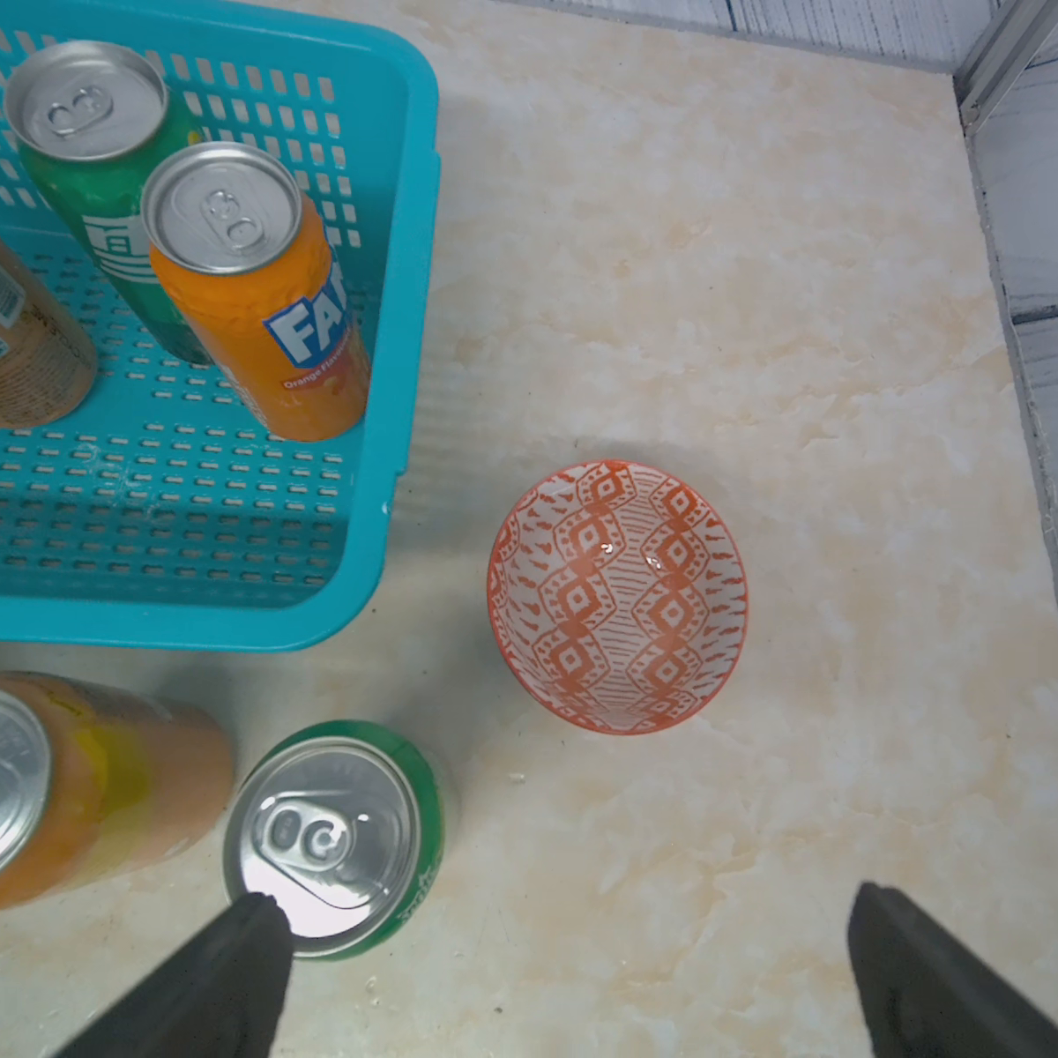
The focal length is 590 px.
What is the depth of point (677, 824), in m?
0.288
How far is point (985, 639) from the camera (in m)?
0.336
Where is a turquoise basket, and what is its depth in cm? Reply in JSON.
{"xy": [140, 523], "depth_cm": 29.1}
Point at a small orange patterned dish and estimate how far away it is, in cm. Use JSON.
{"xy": [616, 589], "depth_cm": 30.2}
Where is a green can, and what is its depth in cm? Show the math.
Location: (334, 828)
Edges: (260, 763), (415, 908)
Size in the image = √((415 − 260)² + (908 − 763)²) = 212 px
Physical size ≈ 6.0 cm
Distance = focal length × physical size ÷ size in the image = 590 × 6.0 ÷ 212 = 16.7 cm
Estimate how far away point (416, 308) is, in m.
0.222
